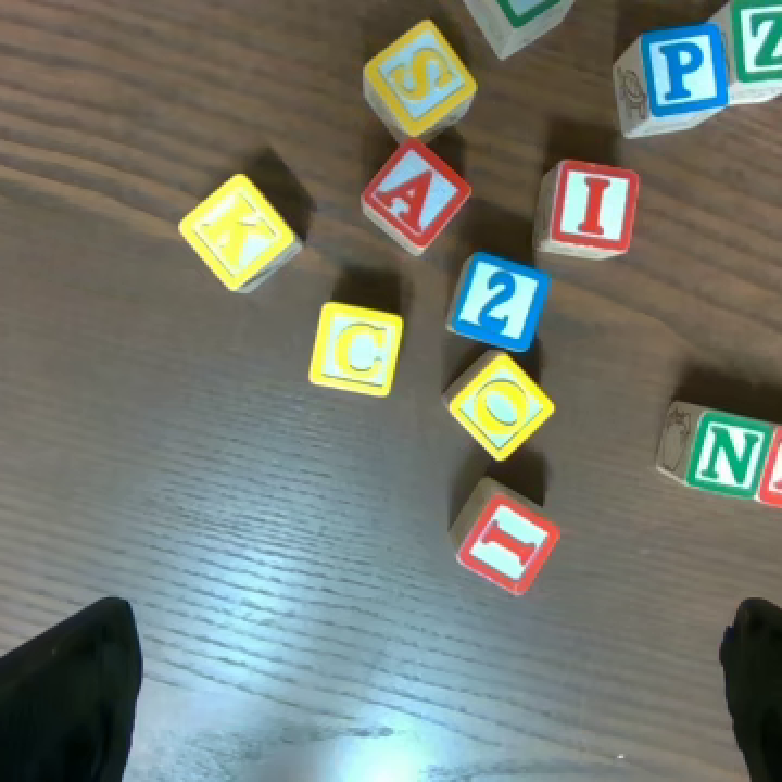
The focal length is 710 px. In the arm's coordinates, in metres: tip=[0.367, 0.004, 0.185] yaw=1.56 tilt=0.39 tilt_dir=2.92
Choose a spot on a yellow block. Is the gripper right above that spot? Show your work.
Yellow block: pixel (361, 333)
Where the gripper would land: (381, 440)
Offset right in the image: about -0.008 m
Offset up in the image: about 0.043 m
Image right, in the arm's axes = (cos(yaw), sin(yaw)) = (cos(1.56), sin(1.56)) = (0.011, 1.000)
Image up, in the arm's axes = (-sin(yaw), cos(yaw)) = (-1.000, 0.011)
Move = offset right * image right + offset up * image up = -0.008 * (0.011, 1.000) + 0.043 * (-1.000, 0.011) = (-0.043, -0.008) m
Target = tip + move = (0.367, 0.004) + (-0.043, -0.008) = (0.324, -0.004) m
Length of the move = sqrt((-0.043)^2 + (-0.008)^2) = 0.044 m
Lined up (within 0.02 m)? 0.044 >= 0.02, so no
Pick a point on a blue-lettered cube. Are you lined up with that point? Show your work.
Blue-lettered cube: pixel (500, 292)
Where the gripper would land: (381, 440)
Offset right in the image: about 0.041 m
Offset up in the image: about 0.058 m
Image right, in the arm's axes = (cos(yaw), sin(yaw)) = (cos(1.56), sin(1.56)) = (0.011, 1.000)
Image up, in the arm's axes = (-sin(yaw), cos(yaw)) = (-1.000, 0.011)
Move = offset right * image right + offset up * image up = 0.041 * (0.011, 1.000) + 0.058 * (-1.000, 0.011) = (-0.058, 0.042) m
Target = tip + move = (0.367, 0.004) + (-0.058, 0.042) = (0.309, 0.046) m
Length of the move = sqrt((-0.058)^2 + 0.042^2) = 0.072 m
Lined up (within 0.02 m)? 0.072 >= 0.02, so no
